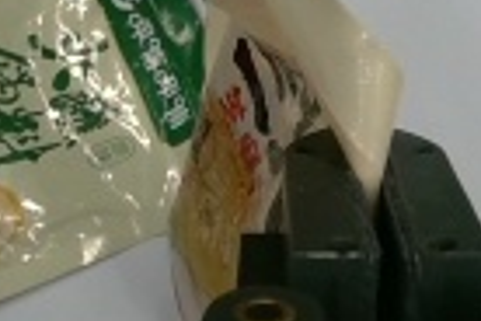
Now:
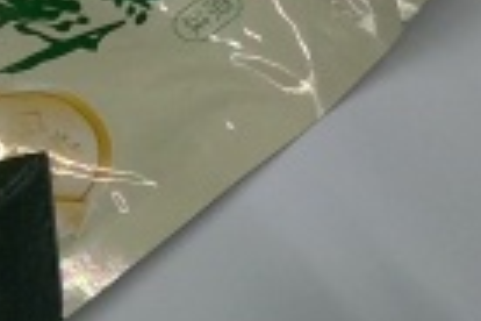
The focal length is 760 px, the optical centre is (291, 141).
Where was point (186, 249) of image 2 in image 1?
[45, 292]
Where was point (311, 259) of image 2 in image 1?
[107, 320]
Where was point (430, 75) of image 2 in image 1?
hidden
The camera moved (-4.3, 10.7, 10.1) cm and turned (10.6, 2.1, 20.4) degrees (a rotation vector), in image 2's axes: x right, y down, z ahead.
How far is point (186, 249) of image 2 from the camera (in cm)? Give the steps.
Same point in image 1: (45, 292)
Lens distortion: small
Corrected for the turn = (45, 292) rotated by (-10.6, -2.1, -20.4) degrees = (97, 535)
Disparity in y = 535 - 249 = 286 px
Pixels from centre = 535 - 141 = 394 px
Depth = (focal length * move down - pixels from centre * move ahead) / disparity = (760 * 10.7 - 394 * 10.1) / 286 = (8132 - 3979.4) / 286 = 4152.6 / 286 = 14.5 cm
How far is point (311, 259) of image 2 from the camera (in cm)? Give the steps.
Same point in image 1: (107, 320)
Lens distortion: small
Corrected for the turn = (107, 320) rotated by (-10.6, -2.1, -20.4) degrees = (170, 541)
Disparity in y = 541 - 259 = 282 px
Pixels from centre = 541 - 141 = 400 px
Depth = (focal length * move down - pixels from centre * move ahead) / disparity = (760 * 10.7 - 400 * 10.1) / 282 = (8132 - 4040) / 282 = 4092 / 282 = 14.5 cm
